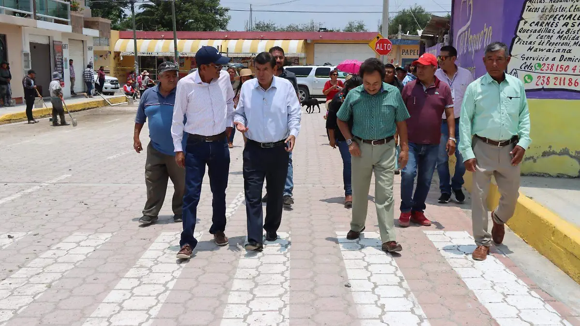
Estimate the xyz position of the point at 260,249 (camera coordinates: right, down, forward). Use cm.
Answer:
(-27, 79, 520)

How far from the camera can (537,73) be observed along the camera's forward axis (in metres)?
7.52

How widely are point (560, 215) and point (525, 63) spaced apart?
2497mm

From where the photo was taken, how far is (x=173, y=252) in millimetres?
5195

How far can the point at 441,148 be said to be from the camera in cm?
669

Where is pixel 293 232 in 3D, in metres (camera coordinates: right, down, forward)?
(0.04, 0.71, 5.84)

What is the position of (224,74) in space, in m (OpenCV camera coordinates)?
(-0.60, -0.81, 5.21)

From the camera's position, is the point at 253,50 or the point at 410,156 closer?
the point at 410,156

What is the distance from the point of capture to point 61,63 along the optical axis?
28797 mm

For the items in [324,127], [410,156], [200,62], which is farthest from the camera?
[324,127]

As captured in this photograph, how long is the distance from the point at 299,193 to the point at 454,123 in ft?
8.82

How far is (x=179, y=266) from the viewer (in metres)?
4.82

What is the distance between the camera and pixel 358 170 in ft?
17.3

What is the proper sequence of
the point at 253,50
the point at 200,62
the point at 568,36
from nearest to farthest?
1. the point at 200,62
2. the point at 568,36
3. the point at 253,50

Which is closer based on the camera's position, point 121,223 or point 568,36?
point 121,223

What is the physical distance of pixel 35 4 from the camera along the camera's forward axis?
963 inches

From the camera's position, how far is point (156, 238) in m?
5.64

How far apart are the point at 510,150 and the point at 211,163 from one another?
2.59 meters

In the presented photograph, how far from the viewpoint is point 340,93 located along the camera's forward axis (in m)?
6.57

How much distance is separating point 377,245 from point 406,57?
41293 millimetres

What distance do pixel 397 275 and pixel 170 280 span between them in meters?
1.81

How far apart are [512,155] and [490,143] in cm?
20

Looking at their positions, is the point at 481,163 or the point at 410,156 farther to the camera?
the point at 410,156
